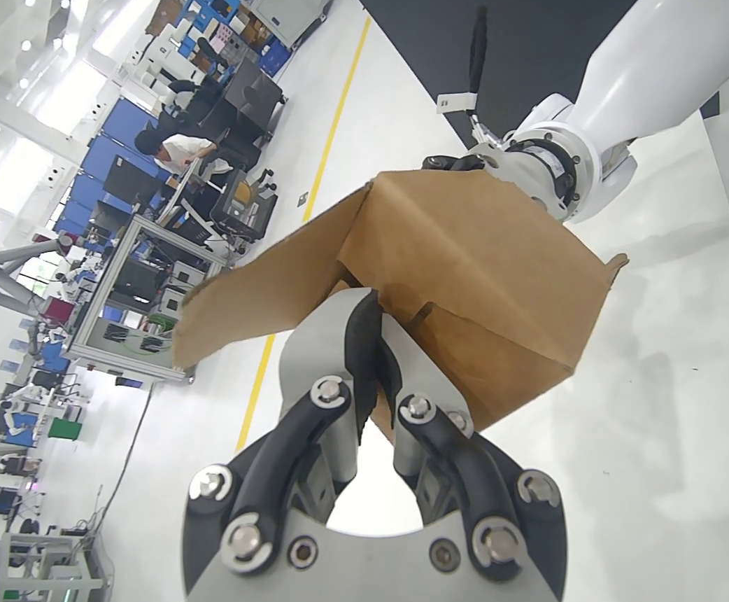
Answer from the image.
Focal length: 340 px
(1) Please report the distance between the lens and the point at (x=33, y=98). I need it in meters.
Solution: 6.013m
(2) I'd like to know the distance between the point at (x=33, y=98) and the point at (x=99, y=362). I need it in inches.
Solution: 272.2in
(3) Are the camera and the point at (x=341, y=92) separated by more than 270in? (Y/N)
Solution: N
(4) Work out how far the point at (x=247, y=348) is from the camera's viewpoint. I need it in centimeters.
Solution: 241.2cm
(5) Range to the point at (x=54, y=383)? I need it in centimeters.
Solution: 630.3cm
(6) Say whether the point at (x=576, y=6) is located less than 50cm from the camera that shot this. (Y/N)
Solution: N
